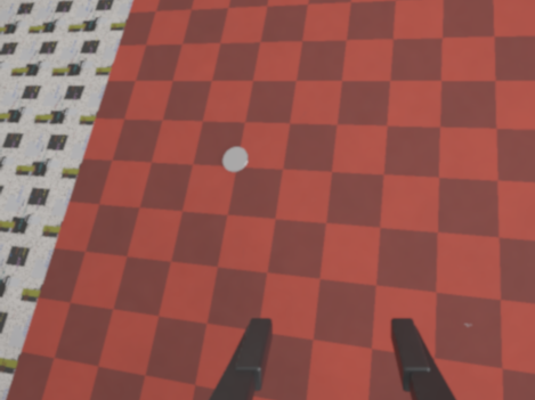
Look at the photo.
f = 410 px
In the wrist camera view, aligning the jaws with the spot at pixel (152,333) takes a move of 13.0 cm left and 11.1 cm down.
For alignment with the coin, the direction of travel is left.
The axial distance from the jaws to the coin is 21.1 cm.
